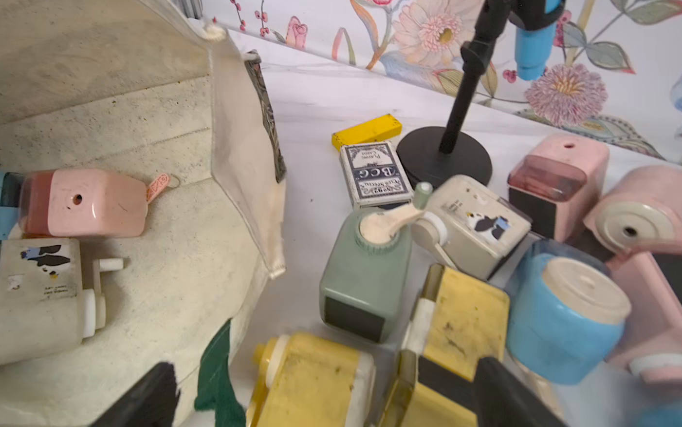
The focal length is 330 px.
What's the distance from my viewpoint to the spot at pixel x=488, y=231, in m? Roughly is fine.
Approximately 0.29 m
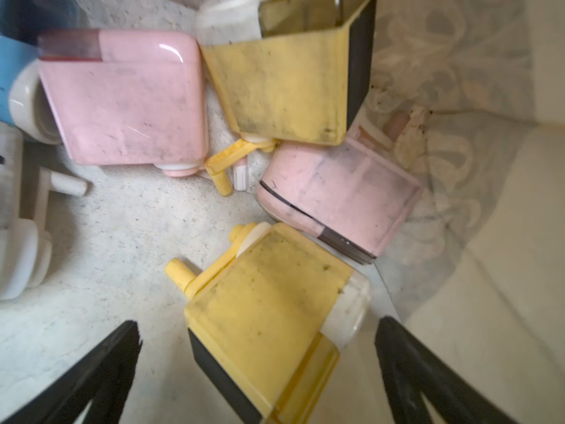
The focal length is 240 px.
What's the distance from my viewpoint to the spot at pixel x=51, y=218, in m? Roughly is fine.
Approximately 0.12 m
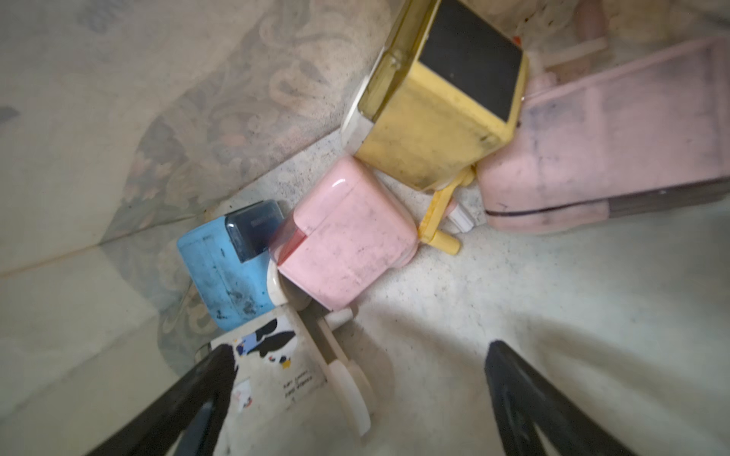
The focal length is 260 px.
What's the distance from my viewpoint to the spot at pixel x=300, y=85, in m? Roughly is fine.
Approximately 0.15 m
